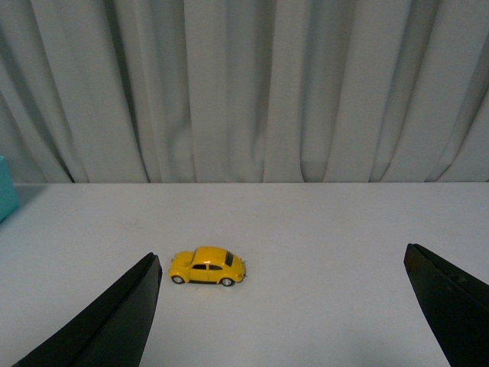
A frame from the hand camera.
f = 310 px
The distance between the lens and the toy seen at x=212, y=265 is 389 mm.
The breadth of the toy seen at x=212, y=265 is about 47 mm.
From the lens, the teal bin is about 563 mm away.
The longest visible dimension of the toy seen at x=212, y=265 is 99 mm.
